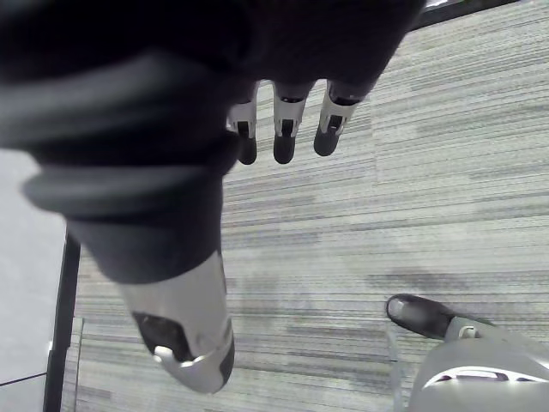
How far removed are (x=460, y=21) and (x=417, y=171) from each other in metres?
0.38

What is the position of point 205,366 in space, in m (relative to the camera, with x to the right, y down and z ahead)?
(-0.016, 0.039, 0.066)

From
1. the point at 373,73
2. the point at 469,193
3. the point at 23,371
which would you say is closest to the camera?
the point at 373,73

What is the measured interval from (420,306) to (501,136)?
38.0 cm

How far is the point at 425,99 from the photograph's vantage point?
0.58 metres

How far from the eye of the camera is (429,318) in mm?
492

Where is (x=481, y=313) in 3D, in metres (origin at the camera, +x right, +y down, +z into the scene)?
(0.402, 0.183, 0.476)

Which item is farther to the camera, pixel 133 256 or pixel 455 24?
pixel 455 24

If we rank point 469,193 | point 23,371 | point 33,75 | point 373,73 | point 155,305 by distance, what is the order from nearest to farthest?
1. point 33,75
2. point 155,305
3. point 373,73
4. point 469,193
5. point 23,371

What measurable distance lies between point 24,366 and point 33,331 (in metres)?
0.10

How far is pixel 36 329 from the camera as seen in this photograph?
0.79 m

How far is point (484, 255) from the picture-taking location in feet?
1.61

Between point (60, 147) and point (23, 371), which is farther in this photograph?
point (23, 371)

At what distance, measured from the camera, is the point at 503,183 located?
0.50 meters

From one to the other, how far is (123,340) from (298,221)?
674 mm

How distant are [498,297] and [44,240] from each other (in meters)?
1.21

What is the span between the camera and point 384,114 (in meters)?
0.61

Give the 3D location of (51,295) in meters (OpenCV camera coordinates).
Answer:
(-0.704, 0.261, 0.840)

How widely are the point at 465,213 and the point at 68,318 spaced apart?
1193 mm

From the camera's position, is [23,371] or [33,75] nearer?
[33,75]

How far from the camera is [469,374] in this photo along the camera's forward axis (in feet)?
0.64

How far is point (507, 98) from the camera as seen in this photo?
20.54 inches

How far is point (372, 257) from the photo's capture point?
0.56 m
